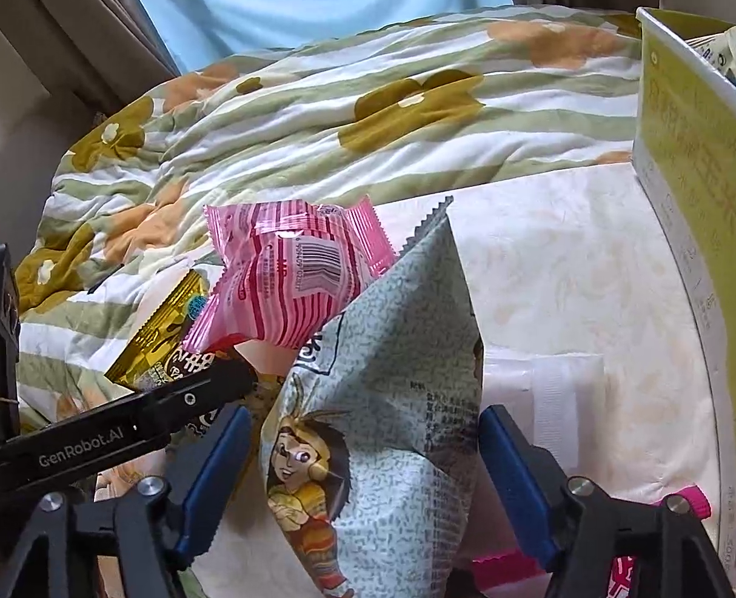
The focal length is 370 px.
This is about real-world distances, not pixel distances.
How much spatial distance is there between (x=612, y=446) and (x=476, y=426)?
0.274ft

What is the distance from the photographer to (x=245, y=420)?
0.340 feet

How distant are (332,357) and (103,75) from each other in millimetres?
1493

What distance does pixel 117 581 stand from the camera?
0.147 metres

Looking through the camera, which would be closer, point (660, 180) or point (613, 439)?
point (613, 439)

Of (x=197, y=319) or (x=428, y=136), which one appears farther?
(x=428, y=136)

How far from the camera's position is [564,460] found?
111 millimetres

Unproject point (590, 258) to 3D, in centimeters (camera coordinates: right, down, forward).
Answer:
(11.8, -2.3, 17.2)

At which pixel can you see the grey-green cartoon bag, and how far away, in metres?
[385,415], 0.089 metres

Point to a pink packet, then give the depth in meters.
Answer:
(501, 566), 0.087 meters

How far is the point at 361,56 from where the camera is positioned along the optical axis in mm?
744

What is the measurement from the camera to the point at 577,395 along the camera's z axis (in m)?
0.123

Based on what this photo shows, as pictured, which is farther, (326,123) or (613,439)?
(326,123)

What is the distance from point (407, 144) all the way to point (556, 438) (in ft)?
1.609

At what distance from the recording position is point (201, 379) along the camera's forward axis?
0.142 meters

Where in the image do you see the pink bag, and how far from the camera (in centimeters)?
[295, 275], 15.9 centimeters

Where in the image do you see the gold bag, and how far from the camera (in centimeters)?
(160, 338), 18.4 centimeters

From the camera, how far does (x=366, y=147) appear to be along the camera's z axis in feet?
1.862

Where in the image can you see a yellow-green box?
[724, 264]

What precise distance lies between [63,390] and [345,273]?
2.369 ft

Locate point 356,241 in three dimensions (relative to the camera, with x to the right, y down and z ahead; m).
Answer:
(-0.006, -0.029, 0.185)

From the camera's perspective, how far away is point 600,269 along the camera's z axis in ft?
0.545

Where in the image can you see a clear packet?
(556, 379)
